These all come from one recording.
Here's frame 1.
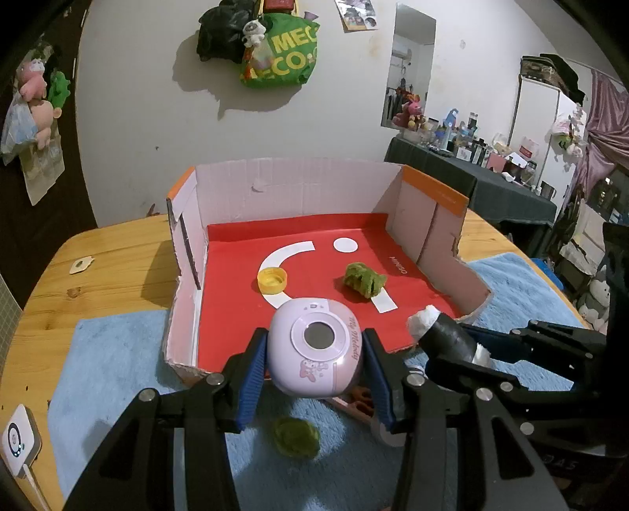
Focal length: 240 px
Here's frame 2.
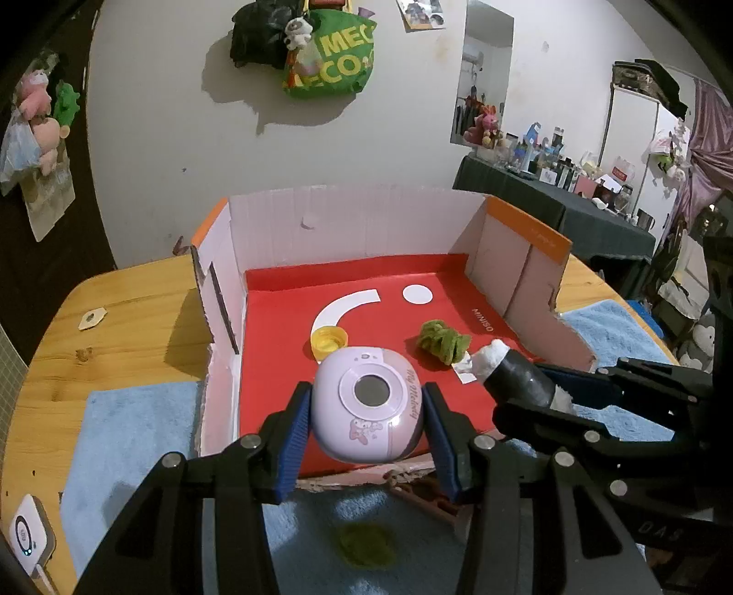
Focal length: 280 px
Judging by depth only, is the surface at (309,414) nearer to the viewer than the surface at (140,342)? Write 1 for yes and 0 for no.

1

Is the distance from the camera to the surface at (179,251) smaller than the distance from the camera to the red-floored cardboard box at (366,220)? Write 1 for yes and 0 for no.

0

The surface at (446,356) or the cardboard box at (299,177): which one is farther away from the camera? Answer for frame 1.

the cardboard box at (299,177)

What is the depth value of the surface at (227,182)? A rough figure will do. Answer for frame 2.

1.01 m

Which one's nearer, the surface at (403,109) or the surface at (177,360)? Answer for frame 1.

the surface at (177,360)

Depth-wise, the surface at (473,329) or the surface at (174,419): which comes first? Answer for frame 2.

the surface at (174,419)

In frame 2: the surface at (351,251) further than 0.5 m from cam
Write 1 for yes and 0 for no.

0

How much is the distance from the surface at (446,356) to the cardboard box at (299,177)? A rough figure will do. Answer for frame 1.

0.26 m

